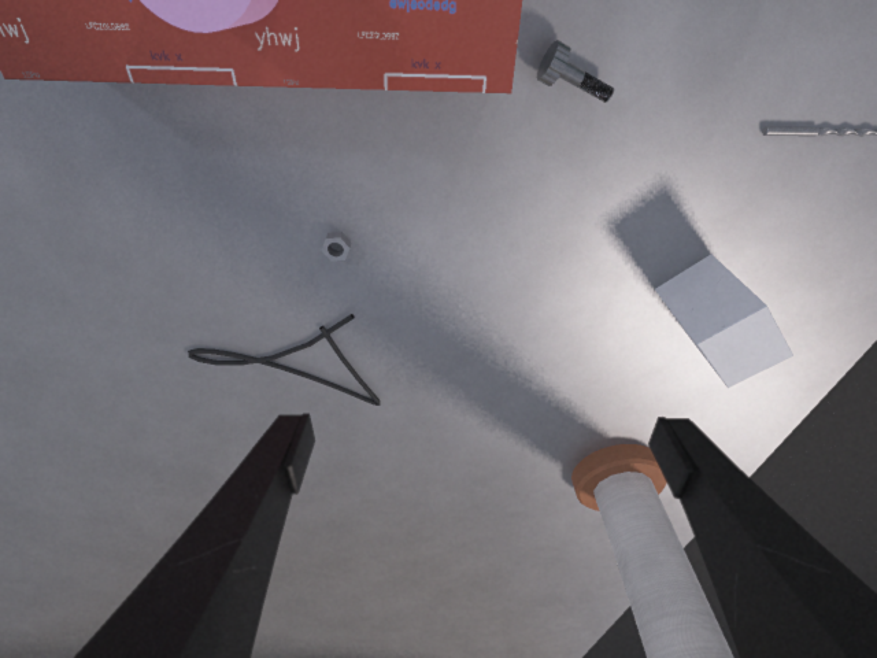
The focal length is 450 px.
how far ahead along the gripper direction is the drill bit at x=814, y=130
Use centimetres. Around 19.4 centimetres to go.
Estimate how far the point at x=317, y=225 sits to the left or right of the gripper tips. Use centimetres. Something like 9.2 centimetres left.
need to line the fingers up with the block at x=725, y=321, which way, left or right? From what I can see, right.
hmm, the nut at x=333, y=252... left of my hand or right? Should be left.
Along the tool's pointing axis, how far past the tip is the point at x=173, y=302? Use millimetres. Around 186 millimetres to go.
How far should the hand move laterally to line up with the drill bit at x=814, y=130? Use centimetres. I'd say 20.0 centimetres right.
